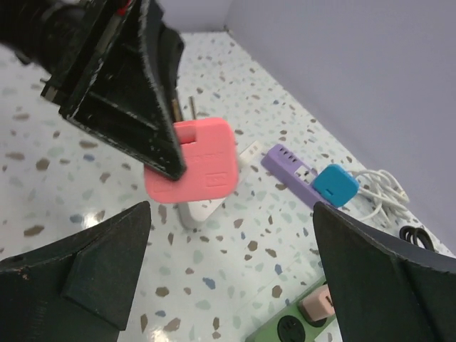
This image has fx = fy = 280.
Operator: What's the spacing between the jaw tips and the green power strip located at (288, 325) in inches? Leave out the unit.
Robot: 10.0
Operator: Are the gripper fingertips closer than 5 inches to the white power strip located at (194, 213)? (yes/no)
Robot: no
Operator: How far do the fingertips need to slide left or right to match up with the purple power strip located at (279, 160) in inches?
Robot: 3.3 right
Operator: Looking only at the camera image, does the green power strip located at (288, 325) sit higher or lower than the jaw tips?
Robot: lower
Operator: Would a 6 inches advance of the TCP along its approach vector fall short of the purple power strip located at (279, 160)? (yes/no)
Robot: yes
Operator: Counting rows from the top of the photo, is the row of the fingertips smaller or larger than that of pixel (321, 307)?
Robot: smaller
